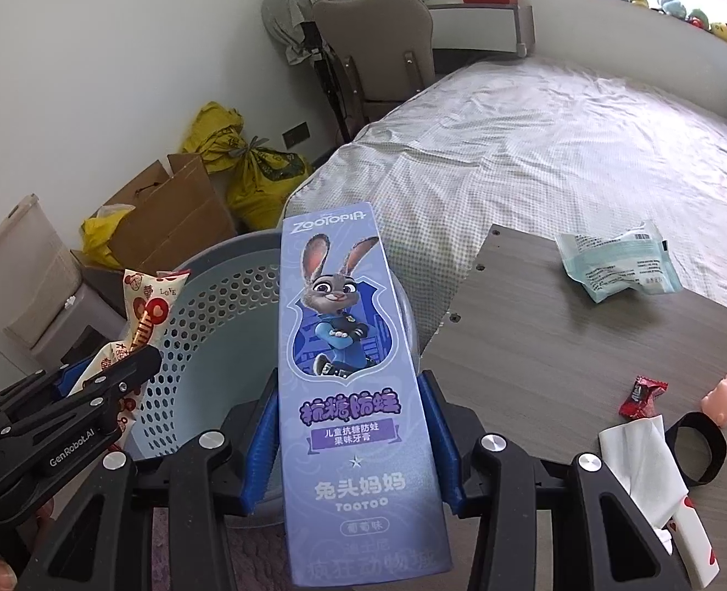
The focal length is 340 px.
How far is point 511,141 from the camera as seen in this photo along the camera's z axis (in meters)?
0.587

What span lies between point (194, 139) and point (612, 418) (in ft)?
4.476

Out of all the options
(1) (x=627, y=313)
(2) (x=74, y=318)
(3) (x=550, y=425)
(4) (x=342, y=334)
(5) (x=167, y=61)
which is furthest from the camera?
(5) (x=167, y=61)

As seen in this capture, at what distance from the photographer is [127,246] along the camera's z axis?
753 mm

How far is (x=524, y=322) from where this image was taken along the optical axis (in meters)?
0.231

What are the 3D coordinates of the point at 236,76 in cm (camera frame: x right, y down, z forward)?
(-52.7, -92.6, 112.9)

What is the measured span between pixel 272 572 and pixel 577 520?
0.384 meters

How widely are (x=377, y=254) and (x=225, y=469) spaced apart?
0.093 metres

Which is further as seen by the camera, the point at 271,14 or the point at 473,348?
the point at 271,14

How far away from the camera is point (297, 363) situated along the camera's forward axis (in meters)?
0.106

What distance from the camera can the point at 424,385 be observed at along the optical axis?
0.334 ft

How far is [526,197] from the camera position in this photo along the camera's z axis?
463mm

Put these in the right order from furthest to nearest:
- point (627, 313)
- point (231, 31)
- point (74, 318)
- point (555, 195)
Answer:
point (231, 31)
point (74, 318)
point (555, 195)
point (627, 313)

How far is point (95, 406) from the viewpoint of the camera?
10.2 centimetres

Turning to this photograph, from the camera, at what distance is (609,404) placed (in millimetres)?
173

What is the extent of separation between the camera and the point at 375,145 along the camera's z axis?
2.154 ft

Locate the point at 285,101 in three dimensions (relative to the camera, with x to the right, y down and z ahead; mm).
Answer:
(-365, -918, 1380)

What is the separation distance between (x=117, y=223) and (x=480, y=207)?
856 millimetres

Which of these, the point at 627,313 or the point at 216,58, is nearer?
the point at 627,313

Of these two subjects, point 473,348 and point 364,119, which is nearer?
point 473,348

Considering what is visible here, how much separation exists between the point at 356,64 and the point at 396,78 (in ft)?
0.583

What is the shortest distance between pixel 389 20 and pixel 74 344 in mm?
1441

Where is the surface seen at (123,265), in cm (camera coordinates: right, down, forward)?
(-66.6, -8.2, 76.5)
